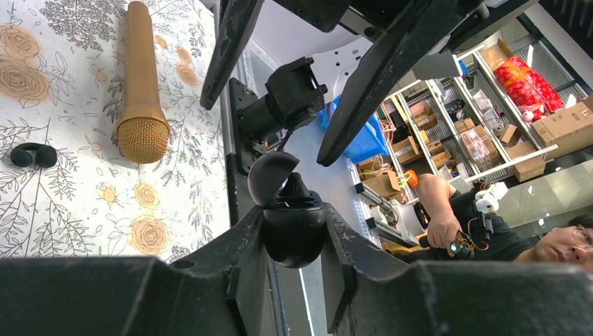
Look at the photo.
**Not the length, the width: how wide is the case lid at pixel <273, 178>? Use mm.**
14 millimeters.

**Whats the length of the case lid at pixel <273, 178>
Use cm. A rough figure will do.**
2 centimeters.

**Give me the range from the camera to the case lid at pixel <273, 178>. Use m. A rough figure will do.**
0.11 meters.

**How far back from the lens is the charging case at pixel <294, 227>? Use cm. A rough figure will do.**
11 centimeters.

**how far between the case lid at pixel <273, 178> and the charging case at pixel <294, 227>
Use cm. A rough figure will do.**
2 centimeters.

